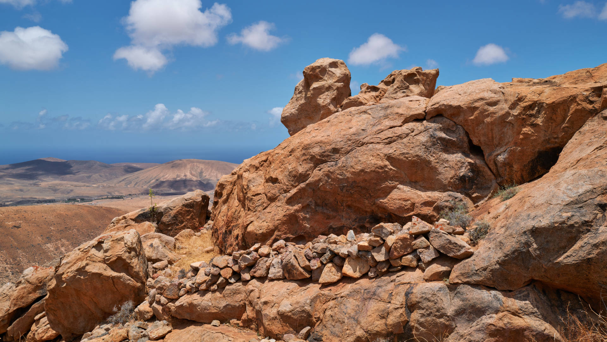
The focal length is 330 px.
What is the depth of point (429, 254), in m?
5.484
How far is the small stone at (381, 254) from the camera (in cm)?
585.9
